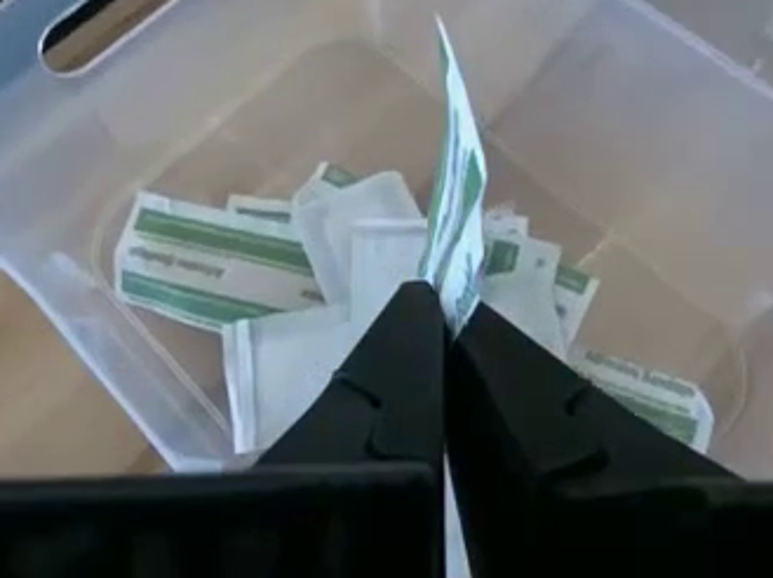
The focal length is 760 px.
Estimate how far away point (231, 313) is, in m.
0.211
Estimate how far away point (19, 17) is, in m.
0.180
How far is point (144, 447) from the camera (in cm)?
21.1
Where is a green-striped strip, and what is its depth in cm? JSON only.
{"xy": [254, 247], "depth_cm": 21.8}
